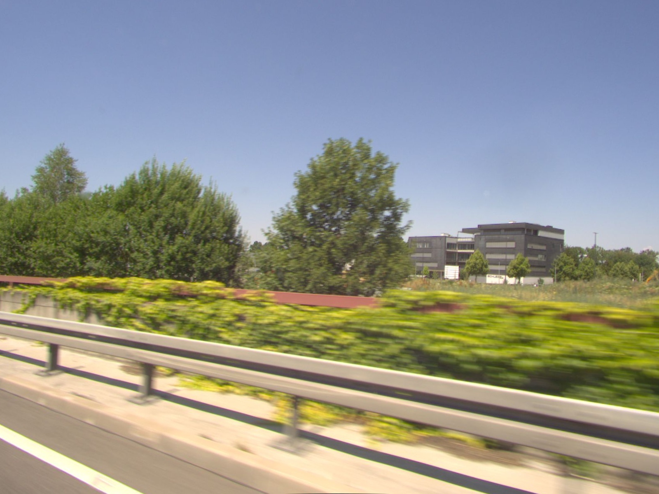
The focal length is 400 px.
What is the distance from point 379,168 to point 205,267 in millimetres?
8761

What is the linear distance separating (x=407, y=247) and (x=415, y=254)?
400mm

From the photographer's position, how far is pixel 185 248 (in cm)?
1784

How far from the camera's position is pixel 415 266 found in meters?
15.8

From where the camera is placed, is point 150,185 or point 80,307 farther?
point 150,185

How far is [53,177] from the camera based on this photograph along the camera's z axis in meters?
27.9

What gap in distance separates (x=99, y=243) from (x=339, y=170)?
1182 centimetres

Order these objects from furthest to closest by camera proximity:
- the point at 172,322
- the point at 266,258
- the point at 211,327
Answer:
1. the point at 266,258
2. the point at 172,322
3. the point at 211,327

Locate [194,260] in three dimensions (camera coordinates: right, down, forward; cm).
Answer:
(-633, 63, 1900)

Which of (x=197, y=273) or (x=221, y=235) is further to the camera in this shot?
(x=221, y=235)

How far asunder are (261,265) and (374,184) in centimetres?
587

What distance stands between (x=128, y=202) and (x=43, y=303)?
12905 millimetres

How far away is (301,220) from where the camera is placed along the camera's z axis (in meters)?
17.9

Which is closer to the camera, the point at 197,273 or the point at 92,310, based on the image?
the point at 92,310

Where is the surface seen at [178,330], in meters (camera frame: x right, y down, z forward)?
(-1.98, 1.06, 5.34)

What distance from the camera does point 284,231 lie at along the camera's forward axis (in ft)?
52.8

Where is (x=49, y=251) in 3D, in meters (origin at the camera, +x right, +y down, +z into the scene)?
(-13.70, 0.22, 20.00)

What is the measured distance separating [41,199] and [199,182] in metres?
13.1

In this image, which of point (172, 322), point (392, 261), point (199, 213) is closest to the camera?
point (172, 322)

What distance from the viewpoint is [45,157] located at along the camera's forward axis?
28.2 m

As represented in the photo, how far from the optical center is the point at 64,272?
874 inches

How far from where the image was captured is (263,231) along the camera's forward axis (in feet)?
57.3

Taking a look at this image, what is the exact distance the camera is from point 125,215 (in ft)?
61.0
